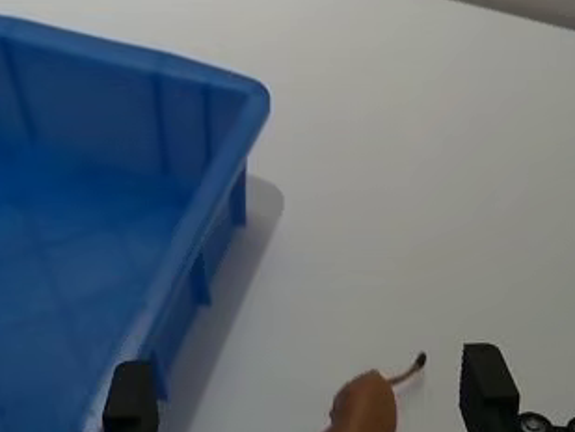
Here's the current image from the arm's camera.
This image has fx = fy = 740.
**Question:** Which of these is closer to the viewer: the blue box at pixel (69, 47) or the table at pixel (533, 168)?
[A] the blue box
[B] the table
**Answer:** A

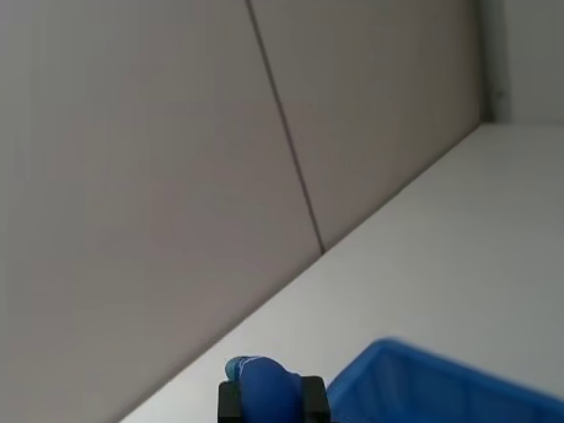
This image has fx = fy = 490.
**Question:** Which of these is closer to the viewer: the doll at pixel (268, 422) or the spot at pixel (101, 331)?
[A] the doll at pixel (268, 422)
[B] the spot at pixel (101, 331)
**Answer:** A

